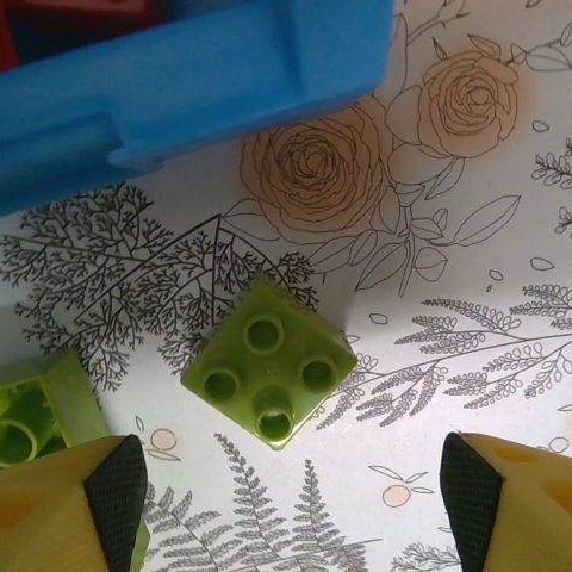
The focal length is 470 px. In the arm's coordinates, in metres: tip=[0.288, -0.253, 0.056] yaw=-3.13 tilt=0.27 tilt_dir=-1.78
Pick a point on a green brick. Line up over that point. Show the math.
Green brick: pixel (269, 374)
Going straight down, the gripper lands at: (287, 415)
Error right in the image: about -0.004 m
Error up in the image: about 0.010 m
Image right, in the arm's axes = (cos(yaw), sin(yaw)) = (cos(-3.13), sin(-3.13)) = (-1.000, -0.012)
Image up, in the arm's axes = (-sin(yaw), cos(yaw)) = (0.012, -1.000)
Move = error right * image right + error up * image up = -0.004 * (-1.000, -0.012) + 0.010 * (0.012, -1.000) = (0.004, -0.010) m
Target = tip + move = (0.288, -0.253) + (0.004, -0.010) = (0.292, -0.263) m
Length of the move = sqrt(0.004^2 + (-0.010)^2) = 0.011 m
Lined up before the move (within 0.02 m)? 0.011 < 0.02, so yes
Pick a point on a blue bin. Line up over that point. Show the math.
Blue bin: pixel (137, 109)
Going straight down, the gripper lands at: (287, 415)
Error right in the image: about -0.021 m
Error up in the image: about 0.064 m
Image right, in the arm's axes = (cos(yaw), sin(yaw)) = (cos(-3.13), sin(-3.13)) = (-1.000, -0.012)
Image up, in the arm's axes = (-sin(yaw), cos(yaw)) = (0.012, -1.000)
Move = error right * image right + error up * image up = -0.021 * (-1.000, -0.012) + 0.064 * (0.012, -1.000) = (0.022, -0.064) m
Target = tip + move = (0.288, -0.253) + (0.022, -0.064) = (0.310, -0.317) m
Length of the move = sqrt(0.022^2 + (-0.064)^2) = 0.068 m
Lined up before the move (within 0.02 m)? 0.068 >= 0.02, so no
